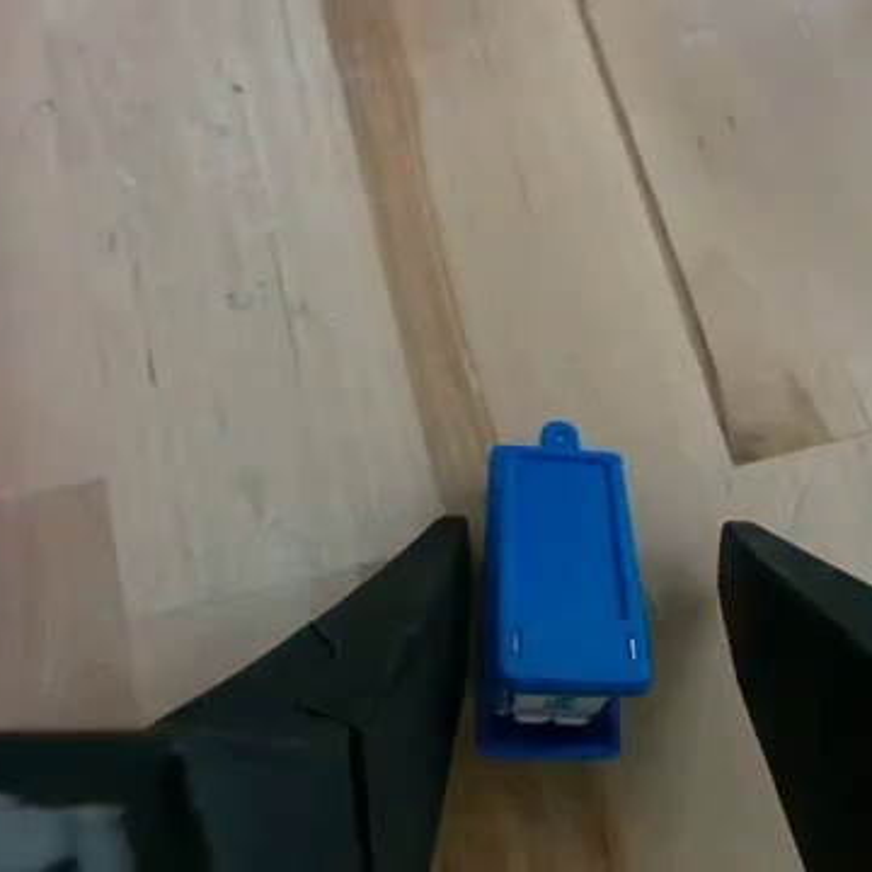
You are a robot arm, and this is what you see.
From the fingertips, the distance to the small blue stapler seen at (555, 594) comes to 2.0 centimeters.
